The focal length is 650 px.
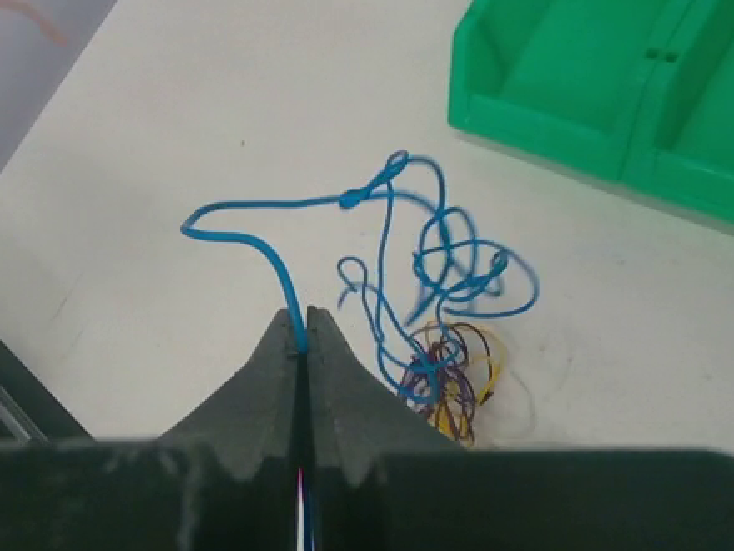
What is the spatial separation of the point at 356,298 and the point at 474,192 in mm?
110

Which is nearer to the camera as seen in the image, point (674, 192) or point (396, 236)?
point (674, 192)

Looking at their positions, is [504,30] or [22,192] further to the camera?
[22,192]

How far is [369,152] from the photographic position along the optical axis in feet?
1.640

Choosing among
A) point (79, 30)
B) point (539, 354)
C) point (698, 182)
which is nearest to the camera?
point (698, 182)

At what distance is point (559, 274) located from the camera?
0.415m

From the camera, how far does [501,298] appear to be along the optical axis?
1.391 ft

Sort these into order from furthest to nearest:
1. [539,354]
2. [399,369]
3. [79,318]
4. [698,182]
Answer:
[79,318] → [399,369] → [539,354] → [698,182]

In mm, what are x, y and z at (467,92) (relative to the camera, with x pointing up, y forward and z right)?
(120, 427, 65)

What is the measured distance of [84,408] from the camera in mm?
525

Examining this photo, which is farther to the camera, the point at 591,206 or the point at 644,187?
the point at 591,206

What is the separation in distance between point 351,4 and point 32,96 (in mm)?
437

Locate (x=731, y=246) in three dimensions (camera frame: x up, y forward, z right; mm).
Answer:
(17, 384, 205)

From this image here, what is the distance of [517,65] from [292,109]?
0.188m

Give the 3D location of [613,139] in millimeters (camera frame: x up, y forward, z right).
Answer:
(78, 380, 140)

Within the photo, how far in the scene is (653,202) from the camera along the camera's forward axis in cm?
40.7

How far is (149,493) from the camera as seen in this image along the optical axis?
1.25 inches

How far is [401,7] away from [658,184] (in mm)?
271

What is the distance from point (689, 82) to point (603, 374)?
172mm

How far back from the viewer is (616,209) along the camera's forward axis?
1.360 feet

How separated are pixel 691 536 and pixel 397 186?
1.493 feet

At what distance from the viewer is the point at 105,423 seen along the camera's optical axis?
1.677 feet

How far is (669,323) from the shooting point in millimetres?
383
